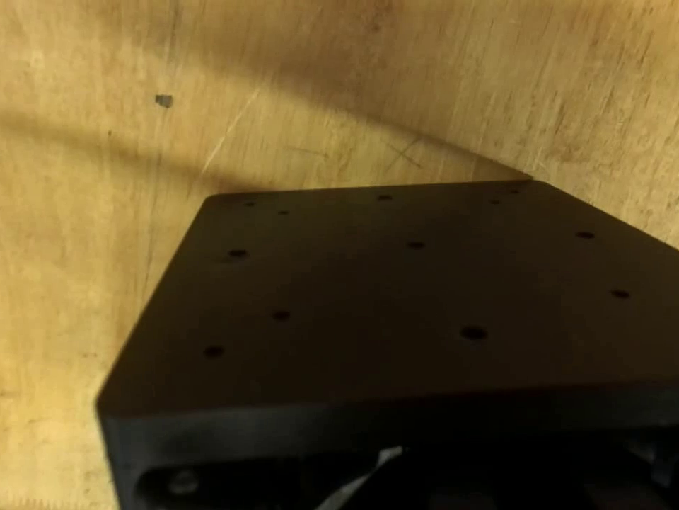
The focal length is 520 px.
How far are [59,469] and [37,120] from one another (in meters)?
0.163

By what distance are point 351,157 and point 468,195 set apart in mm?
48

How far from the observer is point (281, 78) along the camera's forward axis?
19.1cm

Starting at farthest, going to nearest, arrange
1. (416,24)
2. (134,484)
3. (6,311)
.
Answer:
(6,311) > (416,24) > (134,484)

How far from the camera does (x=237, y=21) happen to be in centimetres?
18.3

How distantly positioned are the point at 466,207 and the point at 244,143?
0.086m

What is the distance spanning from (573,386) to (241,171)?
0.151 meters

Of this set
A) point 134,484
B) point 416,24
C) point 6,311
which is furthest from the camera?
point 6,311

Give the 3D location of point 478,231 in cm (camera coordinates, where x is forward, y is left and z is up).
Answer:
(15.6, -4.2, 0.7)

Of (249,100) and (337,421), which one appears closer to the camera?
(337,421)

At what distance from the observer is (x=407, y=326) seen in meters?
0.101

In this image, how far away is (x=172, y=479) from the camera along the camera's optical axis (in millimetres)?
85

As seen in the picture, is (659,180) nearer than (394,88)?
No

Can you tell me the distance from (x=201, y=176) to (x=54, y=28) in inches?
2.72

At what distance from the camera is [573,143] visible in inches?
8.28

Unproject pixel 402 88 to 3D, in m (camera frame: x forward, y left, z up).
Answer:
(0.196, -0.024, 0.063)

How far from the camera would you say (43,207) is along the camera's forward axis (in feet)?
0.658

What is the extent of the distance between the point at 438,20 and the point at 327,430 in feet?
0.527

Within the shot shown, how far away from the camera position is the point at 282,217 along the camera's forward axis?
17.1cm

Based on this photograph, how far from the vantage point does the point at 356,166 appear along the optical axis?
206 millimetres

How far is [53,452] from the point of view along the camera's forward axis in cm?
24.2

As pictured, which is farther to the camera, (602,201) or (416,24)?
(602,201)

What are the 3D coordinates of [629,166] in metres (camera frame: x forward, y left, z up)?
(0.216, -0.120, 0.036)
